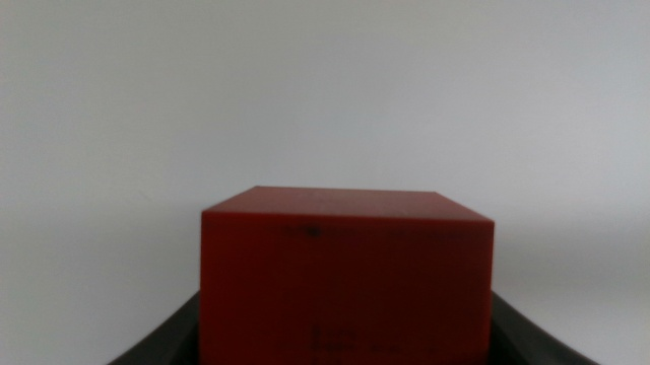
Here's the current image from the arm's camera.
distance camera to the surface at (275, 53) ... 17.7 cm
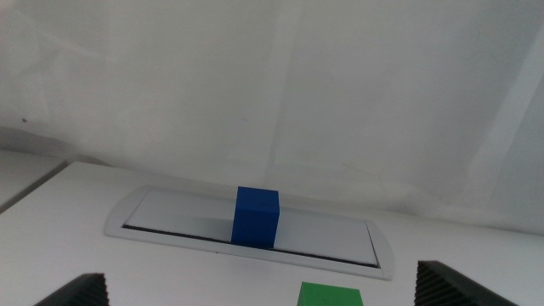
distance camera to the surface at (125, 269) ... 36.3 cm
